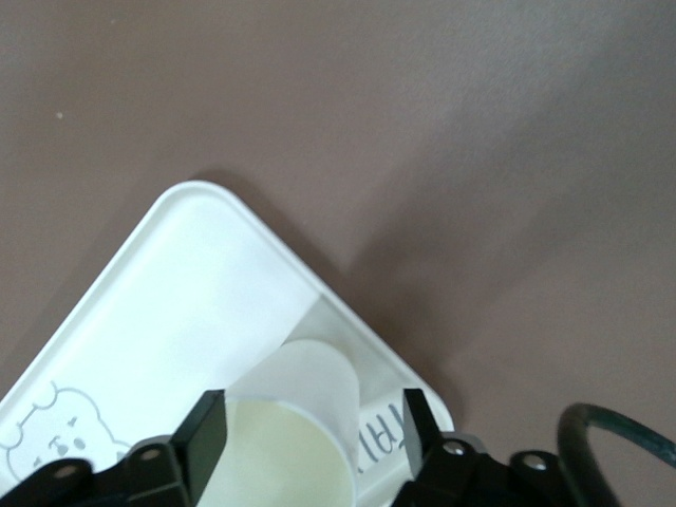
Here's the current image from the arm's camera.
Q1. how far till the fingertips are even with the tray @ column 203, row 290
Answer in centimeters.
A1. Roughly 8.4 centimeters.

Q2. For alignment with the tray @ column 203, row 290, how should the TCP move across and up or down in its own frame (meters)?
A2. Left by 0.070 meters / up by 0.029 meters.

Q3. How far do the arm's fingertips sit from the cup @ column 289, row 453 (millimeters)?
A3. Roughly 22 millimeters.

